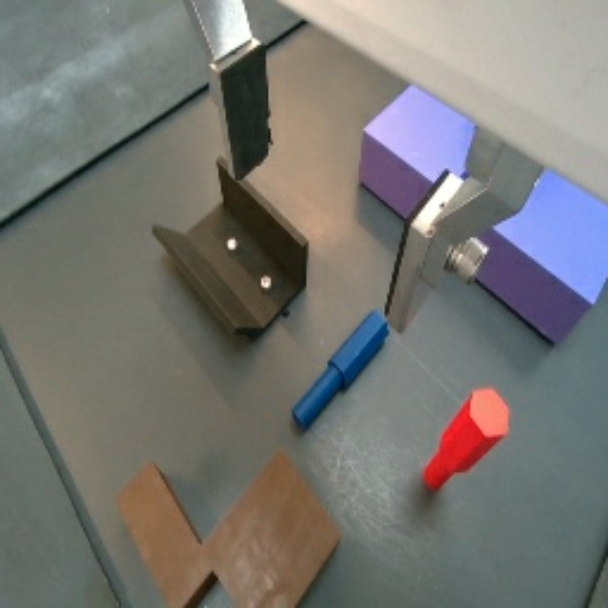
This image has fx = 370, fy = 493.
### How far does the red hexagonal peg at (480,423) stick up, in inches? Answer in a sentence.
In this pose, the height of the red hexagonal peg at (480,423) is 3.9 in.

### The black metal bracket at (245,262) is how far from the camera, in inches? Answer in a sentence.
From the lens, the black metal bracket at (245,262) is about 14.4 in away.

